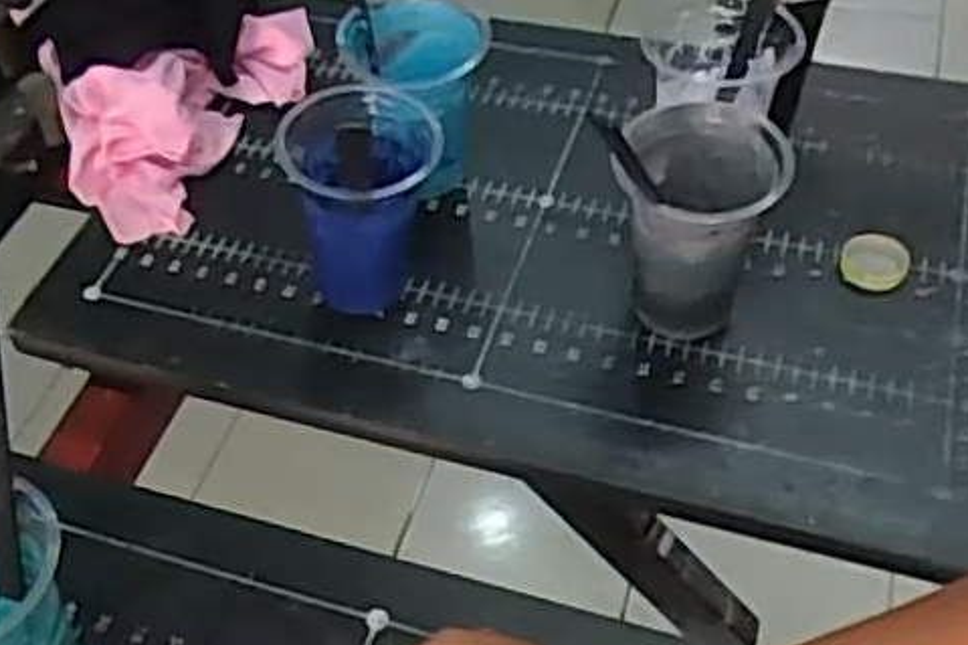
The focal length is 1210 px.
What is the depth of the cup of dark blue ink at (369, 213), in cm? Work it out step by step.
Edge pixels: (359, 83), (359, 317)
Real size ~ 13.5 cm
Apparent size = 317 - 83 = 234 px
Depth = focal length * real size / apparent size = 1210 * 13.5 / 234 = 69.8 cm
